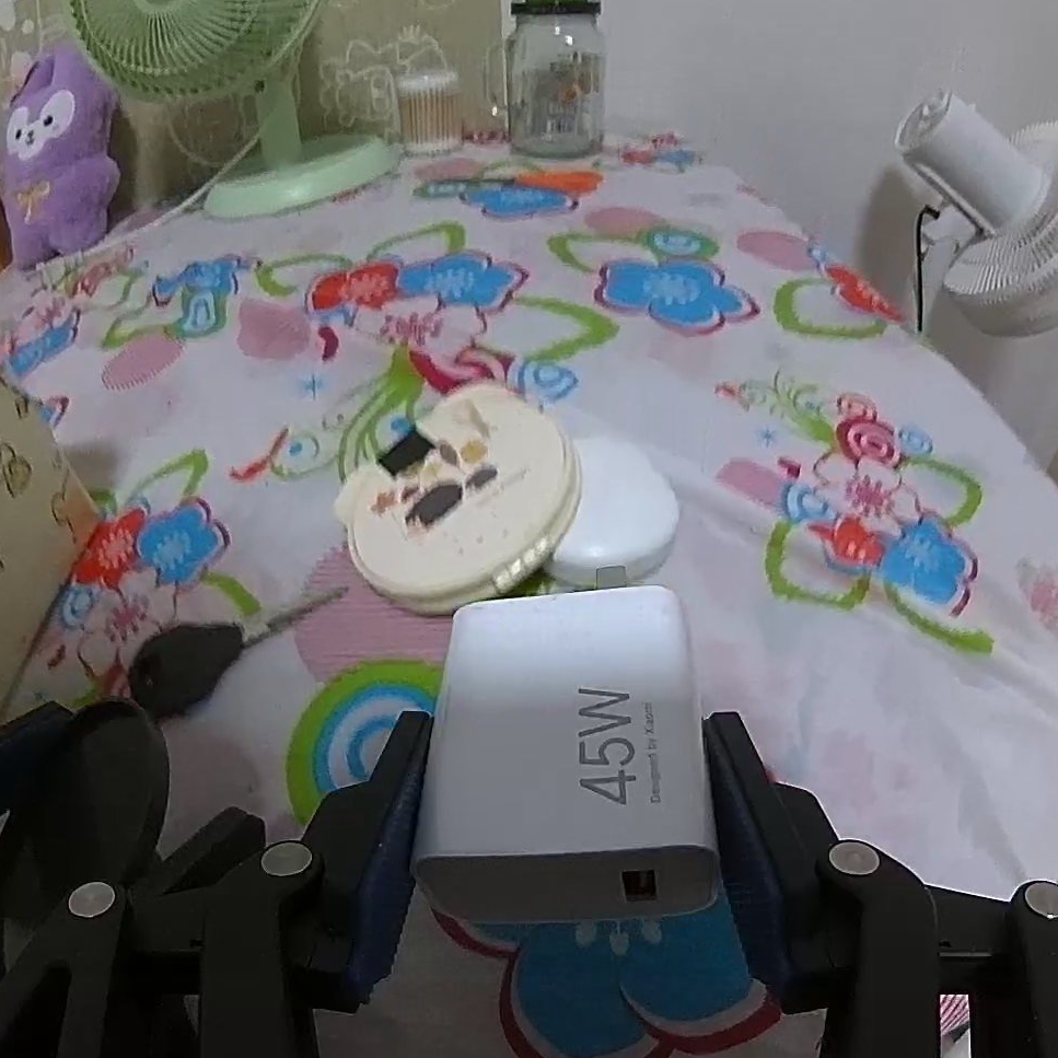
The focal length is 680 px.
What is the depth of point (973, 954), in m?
0.059
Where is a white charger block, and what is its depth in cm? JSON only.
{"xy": [565, 790], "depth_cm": 9.5}
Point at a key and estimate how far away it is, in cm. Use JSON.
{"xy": [176, 671], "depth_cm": 17.2}
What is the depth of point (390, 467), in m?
0.210
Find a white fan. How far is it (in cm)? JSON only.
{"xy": [1039, 231], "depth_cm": 49.1}
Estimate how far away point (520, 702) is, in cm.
10.8
